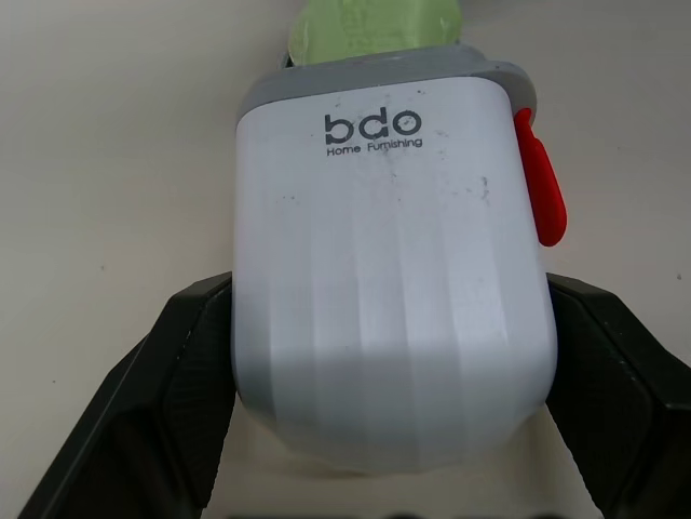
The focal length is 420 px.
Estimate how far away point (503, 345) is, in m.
0.068
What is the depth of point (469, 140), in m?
0.081
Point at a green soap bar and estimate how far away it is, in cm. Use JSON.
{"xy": [335, 29], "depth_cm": 11.6}
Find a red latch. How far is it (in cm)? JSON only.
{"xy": [541, 178], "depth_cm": 9.3}
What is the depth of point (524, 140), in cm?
9.5
